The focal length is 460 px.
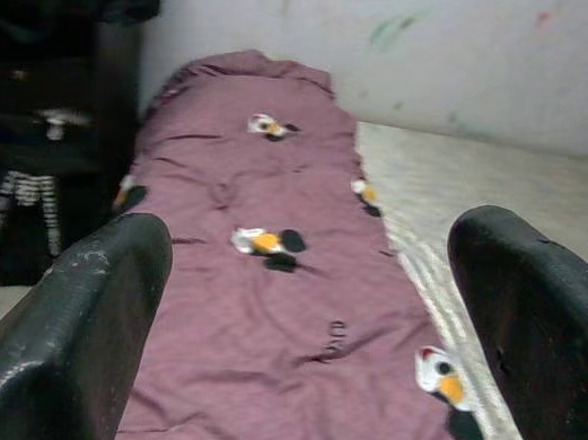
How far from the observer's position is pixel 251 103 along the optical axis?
1147 millimetres

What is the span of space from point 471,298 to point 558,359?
0.028 meters

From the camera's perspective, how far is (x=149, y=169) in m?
0.883

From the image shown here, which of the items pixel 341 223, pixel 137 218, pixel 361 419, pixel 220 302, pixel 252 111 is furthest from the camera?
pixel 252 111

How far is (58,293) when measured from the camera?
0.211 feet

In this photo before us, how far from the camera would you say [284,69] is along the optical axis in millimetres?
1282

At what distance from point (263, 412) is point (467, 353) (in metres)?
0.327

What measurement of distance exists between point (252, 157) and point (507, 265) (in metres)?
0.915

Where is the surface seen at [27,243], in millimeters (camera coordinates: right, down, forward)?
(-604, 52, 1026)

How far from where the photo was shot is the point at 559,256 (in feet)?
0.238

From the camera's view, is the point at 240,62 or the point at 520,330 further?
the point at 240,62

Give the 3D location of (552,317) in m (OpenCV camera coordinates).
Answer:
(0.037, 0.014, 0.067)

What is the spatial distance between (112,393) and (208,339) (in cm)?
51.5

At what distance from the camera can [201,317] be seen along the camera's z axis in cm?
59.7

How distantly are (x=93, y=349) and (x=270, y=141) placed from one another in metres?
1.020

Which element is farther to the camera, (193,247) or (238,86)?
(238,86)

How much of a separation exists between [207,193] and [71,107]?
412 mm

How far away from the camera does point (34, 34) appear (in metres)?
0.869

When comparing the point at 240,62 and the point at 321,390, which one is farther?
the point at 240,62

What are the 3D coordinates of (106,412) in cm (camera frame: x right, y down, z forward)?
(-2.9, 3.0, 7.1)

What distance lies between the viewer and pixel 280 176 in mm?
933

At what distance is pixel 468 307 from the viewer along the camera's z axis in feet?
0.317

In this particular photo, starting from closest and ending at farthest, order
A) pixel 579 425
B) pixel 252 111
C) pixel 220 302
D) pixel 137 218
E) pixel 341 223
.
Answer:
pixel 579 425 < pixel 137 218 < pixel 220 302 < pixel 341 223 < pixel 252 111
